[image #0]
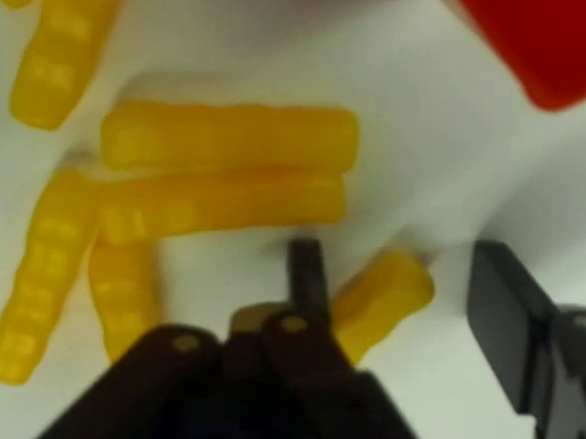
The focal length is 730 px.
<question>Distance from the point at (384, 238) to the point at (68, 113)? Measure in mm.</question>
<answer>76</answer>
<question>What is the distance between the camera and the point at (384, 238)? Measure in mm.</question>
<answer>171</answer>
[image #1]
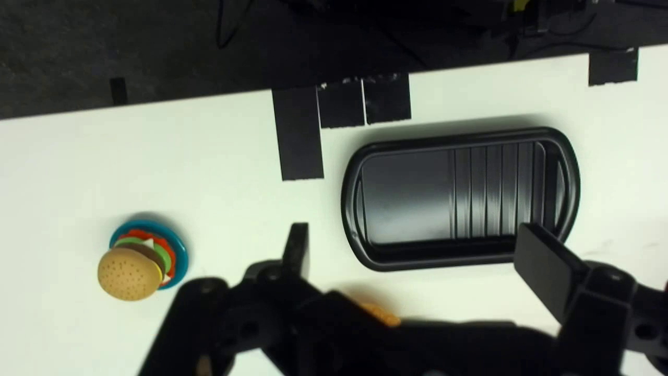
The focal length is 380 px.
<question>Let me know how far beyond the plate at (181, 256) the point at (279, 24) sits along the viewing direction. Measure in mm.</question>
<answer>764</answer>
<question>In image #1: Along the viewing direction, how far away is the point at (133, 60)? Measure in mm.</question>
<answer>1304</answer>
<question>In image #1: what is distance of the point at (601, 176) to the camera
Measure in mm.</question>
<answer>440</answer>
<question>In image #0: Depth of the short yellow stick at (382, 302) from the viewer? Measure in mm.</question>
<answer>169</answer>
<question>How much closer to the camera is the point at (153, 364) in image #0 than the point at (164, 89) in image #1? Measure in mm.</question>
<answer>1204</answer>
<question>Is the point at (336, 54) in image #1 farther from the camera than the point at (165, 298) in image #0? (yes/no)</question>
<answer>Yes.</answer>
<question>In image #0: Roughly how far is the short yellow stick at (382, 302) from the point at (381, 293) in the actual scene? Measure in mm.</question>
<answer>2</answer>
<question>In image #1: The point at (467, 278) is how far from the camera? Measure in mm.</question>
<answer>479</answer>
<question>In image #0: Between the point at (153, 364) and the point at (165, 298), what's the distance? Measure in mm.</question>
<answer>60</answer>
